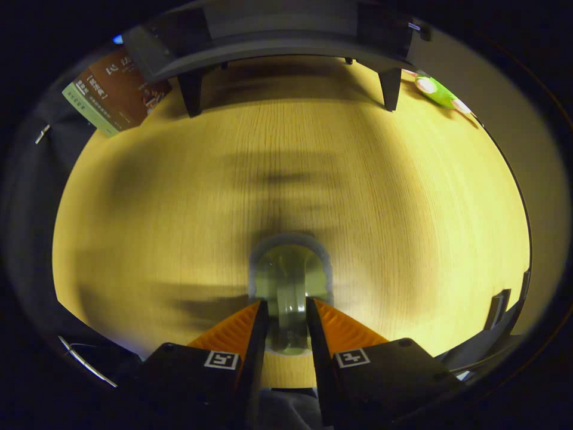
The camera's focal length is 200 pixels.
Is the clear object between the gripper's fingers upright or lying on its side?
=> Upright
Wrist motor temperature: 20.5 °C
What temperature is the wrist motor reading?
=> 20.5 °C
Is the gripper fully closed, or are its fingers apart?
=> Partly open, fingers apart
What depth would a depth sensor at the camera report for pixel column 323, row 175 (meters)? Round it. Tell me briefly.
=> About 0.18 m from the camera.
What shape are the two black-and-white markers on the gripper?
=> Square
